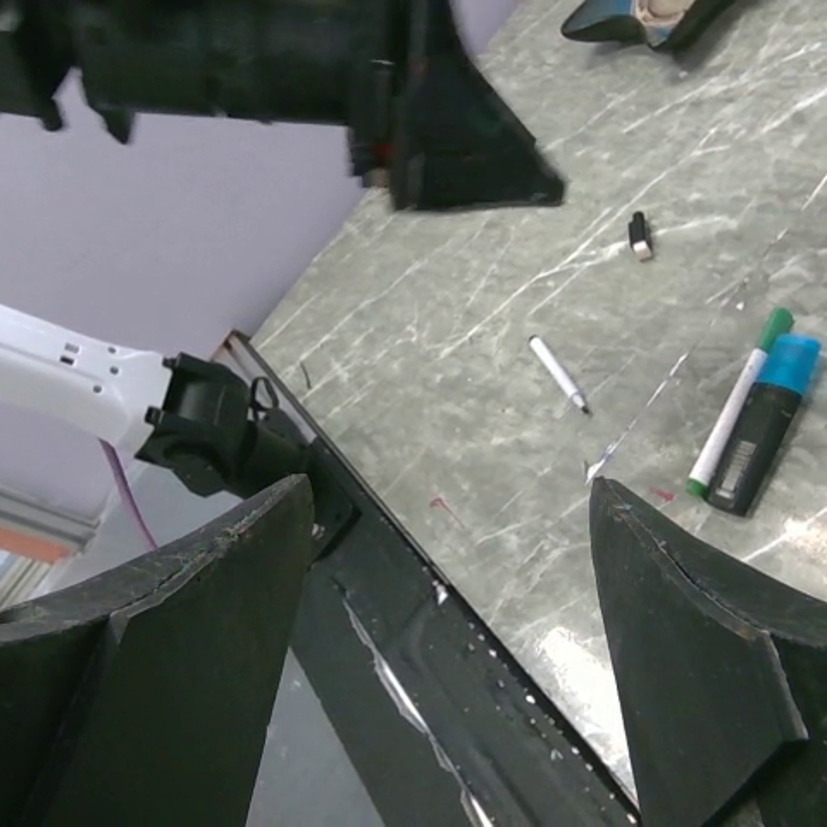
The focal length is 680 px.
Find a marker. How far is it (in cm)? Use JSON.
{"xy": [781, 319], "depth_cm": 39.3}
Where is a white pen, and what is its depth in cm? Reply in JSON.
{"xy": [536, 343], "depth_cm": 51.1}
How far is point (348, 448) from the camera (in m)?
0.59
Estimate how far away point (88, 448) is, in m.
0.78
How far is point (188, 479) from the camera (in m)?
0.53
